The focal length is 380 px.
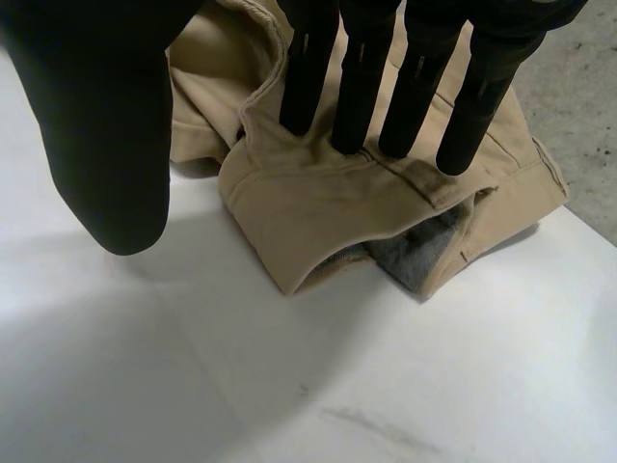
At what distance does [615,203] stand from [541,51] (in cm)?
21.5

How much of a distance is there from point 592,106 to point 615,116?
27 millimetres

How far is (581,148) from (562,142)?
2.3 cm

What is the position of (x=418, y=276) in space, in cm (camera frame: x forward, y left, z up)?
(26.2, -7.8, -3.3)

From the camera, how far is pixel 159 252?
21.0 centimetres

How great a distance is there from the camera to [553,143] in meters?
0.500

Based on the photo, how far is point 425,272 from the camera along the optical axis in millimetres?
260

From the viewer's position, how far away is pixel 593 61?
1.501 feet

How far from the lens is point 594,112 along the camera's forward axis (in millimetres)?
466

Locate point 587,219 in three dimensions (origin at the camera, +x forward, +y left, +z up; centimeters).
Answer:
(49.4, -37.1, 1.2)

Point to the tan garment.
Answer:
(308, 221)

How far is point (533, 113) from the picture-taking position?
1.666 ft

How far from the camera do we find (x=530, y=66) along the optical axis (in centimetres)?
49.9

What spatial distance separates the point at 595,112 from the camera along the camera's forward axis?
466 millimetres
